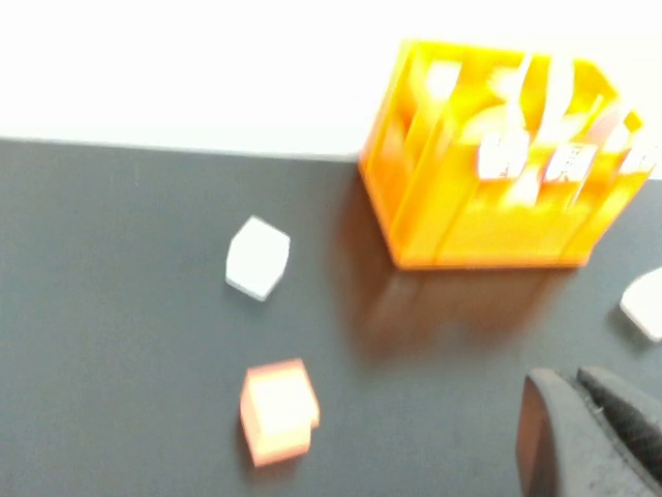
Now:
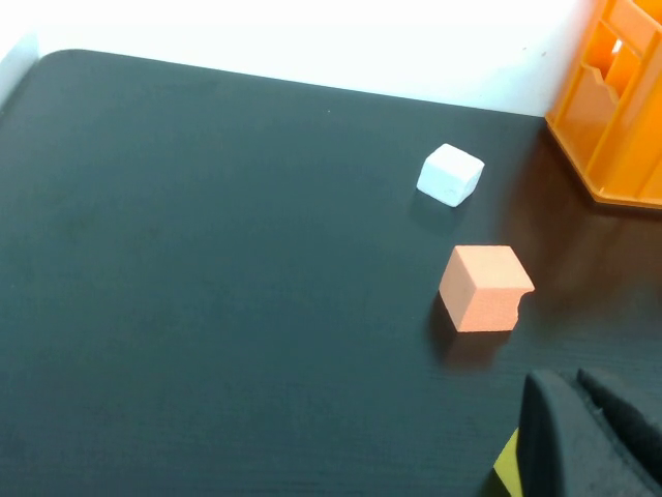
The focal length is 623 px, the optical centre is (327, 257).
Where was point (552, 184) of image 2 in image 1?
[363, 246]
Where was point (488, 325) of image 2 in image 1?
[284, 451]
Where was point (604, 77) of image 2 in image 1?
[407, 131]
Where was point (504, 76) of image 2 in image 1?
[316, 122]
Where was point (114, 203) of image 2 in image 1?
out of view
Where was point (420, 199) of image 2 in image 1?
[227, 290]
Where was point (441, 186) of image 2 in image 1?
[246, 277]
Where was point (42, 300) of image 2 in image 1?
out of view
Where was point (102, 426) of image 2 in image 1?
out of view
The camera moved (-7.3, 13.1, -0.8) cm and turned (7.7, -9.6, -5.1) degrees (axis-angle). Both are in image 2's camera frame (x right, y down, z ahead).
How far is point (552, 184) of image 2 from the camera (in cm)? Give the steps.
Same point in image 1: (363, 246)
Lens distortion: small
Corrected for the turn = (363, 246) rotated by (-7.7, 9.6, 5.1) degrees = (467, 339)
Shift in y = 339 - 184 = 155 px
Pixels from centre = 339 - 257 = 82 px
Depth = (focal length * move down - pixels from centre * move ahead) / shift = (623 * 13.1 - 82 * (-0.8)) / 155 = (8161.3 - (-65.6)) / 155 = 8226.9 / 155 = 53.1 cm
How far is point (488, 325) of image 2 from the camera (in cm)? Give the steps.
Same point in image 1: (284, 451)
Lens distortion: small
Corrected for the turn = (284, 451) rotated by (-7.7, 9.6, 5.1) degrees = (367, 547)
Shift in y = 547 - 325 = 222 px
Pixels from centre = 547 - 257 = 290 px
Depth = (focal length * move down - pixels from centre * move ahead) / shift = (623 * 13.1 - 290 * (-0.8)) / 222 = (8161.3 - (-232)) / 222 = 8393.3 / 222 = 37.8 cm
